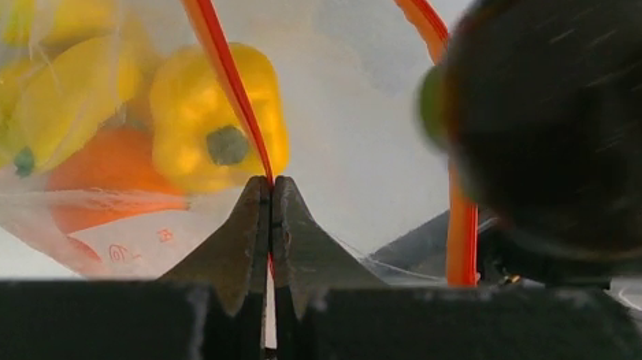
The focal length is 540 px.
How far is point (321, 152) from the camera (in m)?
0.480
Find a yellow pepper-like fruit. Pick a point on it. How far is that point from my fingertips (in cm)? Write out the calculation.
Where the fingertips would meet: pixel (270, 188), depth ≈ 14.9 cm
Yellow pepper-like fruit: pixel (95, 78), depth ≈ 22.0 cm
Ahead = object depth - fingertip depth = 22.0 - 14.9 = 7.1 cm
Right of the fingertips ≈ -7.3 cm
Down from the fingertips ≈ -3.7 cm
Straight-line distance = √(ahead² + right² + down²) = √(7.1² + (-7.3)² + (-3.7)²) = 10.8 cm
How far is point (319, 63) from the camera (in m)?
0.468
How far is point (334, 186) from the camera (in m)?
0.495
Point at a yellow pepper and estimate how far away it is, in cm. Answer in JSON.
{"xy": [185, 114], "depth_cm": 23.3}
